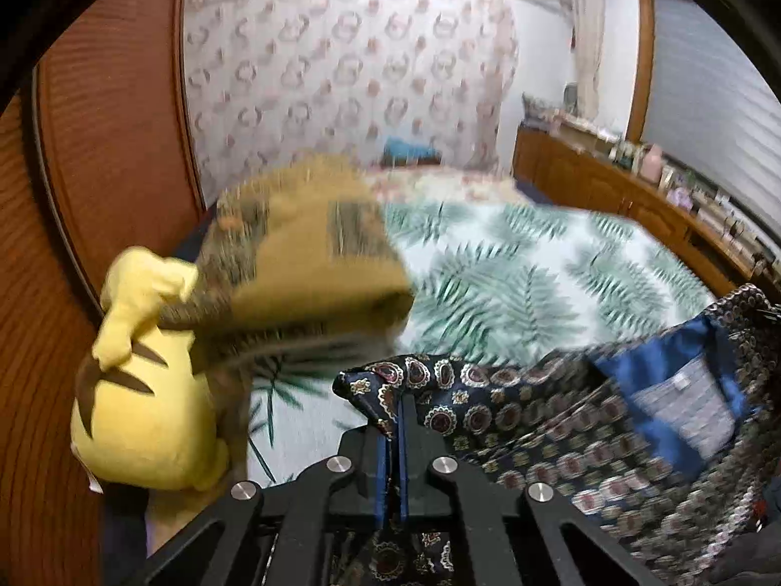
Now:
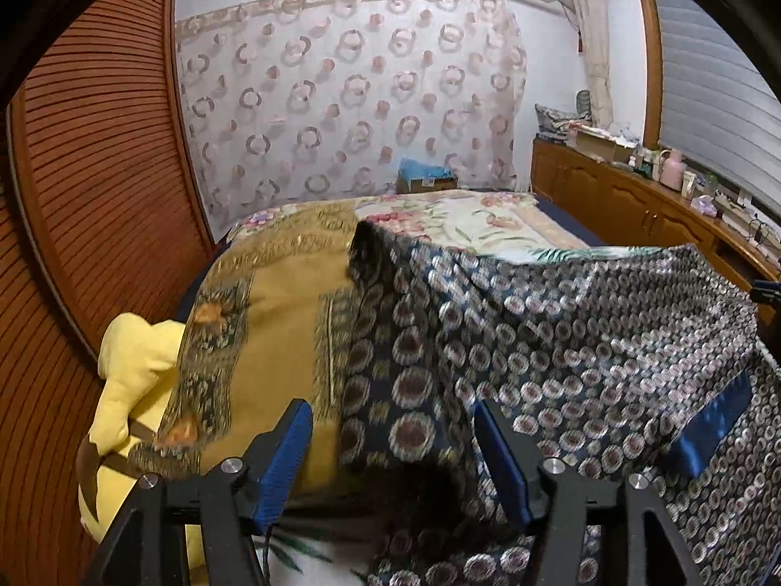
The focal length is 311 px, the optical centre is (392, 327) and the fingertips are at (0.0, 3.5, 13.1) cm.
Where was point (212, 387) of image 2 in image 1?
[239, 262]
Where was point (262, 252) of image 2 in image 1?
[276, 181]
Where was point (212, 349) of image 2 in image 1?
[237, 242]
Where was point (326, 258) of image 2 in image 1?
[331, 185]
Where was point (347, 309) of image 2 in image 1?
[353, 208]
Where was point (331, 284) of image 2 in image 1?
[337, 197]
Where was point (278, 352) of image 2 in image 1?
[296, 236]
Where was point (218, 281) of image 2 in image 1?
[237, 202]
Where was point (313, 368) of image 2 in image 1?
[326, 239]
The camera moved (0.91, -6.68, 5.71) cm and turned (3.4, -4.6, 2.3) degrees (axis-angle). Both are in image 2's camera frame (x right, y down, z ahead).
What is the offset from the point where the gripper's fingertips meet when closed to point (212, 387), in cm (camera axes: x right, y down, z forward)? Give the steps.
Match in image 1: (239, 262)
Lens distortion: too large to triangulate
Estimated depth ≈ 16.0 cm
Right of the camera ≈ -10.7 cm
Down from the camera ≈ 3.5 cm
From the fingertips = (right, down, depth) − fingertips = (-10.7, 3.5, 16.0) − (0.0, 3.5, 13.1) = (-10.7, 0.0, 2.9) cm
Between the fingers? no
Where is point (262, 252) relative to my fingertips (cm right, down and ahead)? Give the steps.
Match in image 1: (276, 181)
Lens distortion: too large to triangulate
Estimated depth ≈ 25.4 cm
Right of the camera ≈ -11.6 cm
Down from the camera ≈ -6.7 cm
From the fingertips = (right, down, depth) − fingertips = (-11.6, -6.7, 25.4) − (0.0, 3.5, 13.1) = (-11.6, -10.2, 12.3) cm
Between the fingers? no
